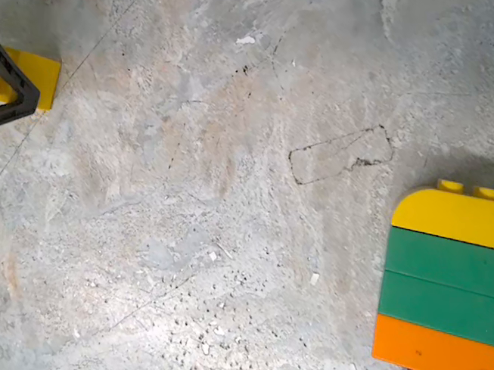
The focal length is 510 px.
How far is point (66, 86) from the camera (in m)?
0.346
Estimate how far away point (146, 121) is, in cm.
32.4
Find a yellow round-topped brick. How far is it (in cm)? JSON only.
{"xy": [442, 211], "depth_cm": 23.5}
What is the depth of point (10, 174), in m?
0.355
